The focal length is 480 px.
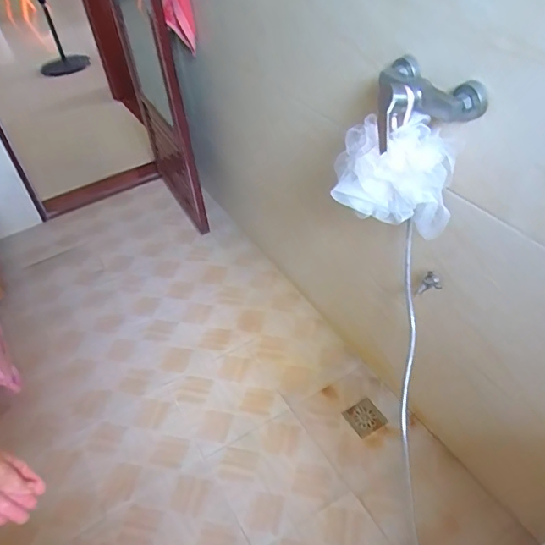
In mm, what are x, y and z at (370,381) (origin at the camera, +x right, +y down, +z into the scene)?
(322, 358, 1572)

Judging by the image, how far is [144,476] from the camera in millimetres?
1364

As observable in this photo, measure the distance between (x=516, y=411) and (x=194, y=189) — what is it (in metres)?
1.475

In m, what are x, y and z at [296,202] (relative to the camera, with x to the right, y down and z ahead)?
(0.095, -0.275, 1.875)

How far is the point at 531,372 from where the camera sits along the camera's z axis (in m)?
1.050

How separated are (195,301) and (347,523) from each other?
928 millimetres

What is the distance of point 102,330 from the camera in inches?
70.86

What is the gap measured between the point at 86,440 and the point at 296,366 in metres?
0.704

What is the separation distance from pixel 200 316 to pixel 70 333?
0.510 m

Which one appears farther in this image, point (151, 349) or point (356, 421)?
point (151, 349)

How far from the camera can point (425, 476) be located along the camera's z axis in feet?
4.414

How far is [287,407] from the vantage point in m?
1.497

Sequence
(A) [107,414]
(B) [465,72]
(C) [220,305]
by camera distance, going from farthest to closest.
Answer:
(C) [220,305] → (A) [107,414] → (B) [465,72]

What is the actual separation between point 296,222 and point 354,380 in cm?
67.3

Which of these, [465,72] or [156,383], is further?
[156,383]

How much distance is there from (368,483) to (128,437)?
0.728 metres

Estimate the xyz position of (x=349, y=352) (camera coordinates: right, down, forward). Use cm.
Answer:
(26.7, 27.6, 164.5)

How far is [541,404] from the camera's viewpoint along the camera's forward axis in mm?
1047

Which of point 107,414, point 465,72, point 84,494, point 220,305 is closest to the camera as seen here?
point 465,72

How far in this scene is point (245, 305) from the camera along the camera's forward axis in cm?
179.9

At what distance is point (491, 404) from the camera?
45.32 inches

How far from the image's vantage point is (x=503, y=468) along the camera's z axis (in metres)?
1.169
